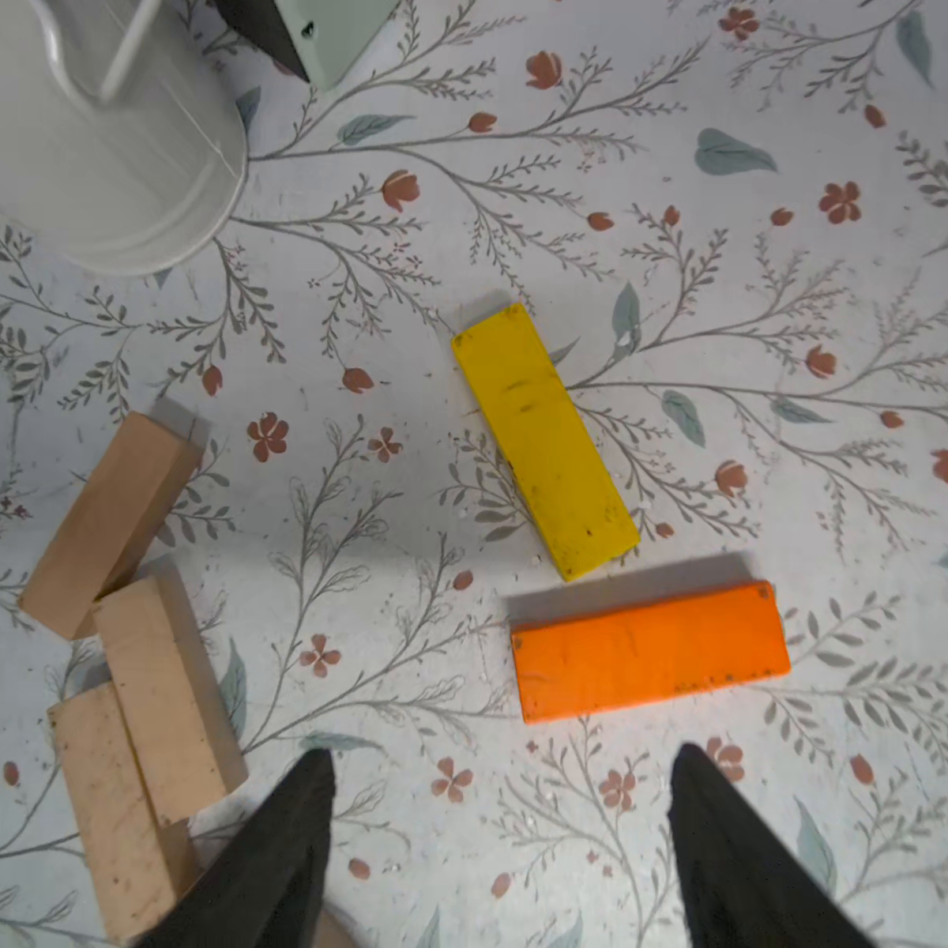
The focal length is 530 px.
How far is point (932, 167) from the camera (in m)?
0.202
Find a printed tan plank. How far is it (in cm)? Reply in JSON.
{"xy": [190, 758], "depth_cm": 17.7}
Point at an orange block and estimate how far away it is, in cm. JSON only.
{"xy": [696, 643], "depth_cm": 17.4}
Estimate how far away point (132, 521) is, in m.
0.188
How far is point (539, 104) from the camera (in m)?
0.212
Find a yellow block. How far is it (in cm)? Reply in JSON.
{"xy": [585, 524], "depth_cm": 17.9}
